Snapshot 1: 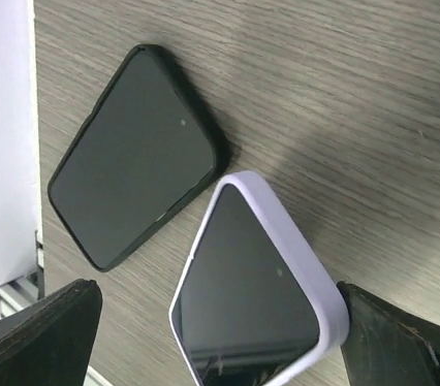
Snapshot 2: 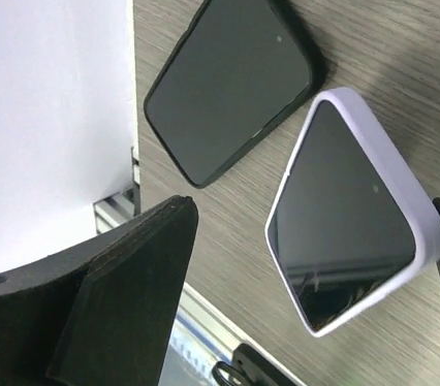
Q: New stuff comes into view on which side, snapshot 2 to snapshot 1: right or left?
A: Right.
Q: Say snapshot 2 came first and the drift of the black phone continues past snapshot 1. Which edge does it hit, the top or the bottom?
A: The bottom.
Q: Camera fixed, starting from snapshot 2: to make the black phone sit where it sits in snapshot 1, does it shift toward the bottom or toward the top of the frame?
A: Toward the bottom.
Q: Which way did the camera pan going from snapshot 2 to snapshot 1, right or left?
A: Right.
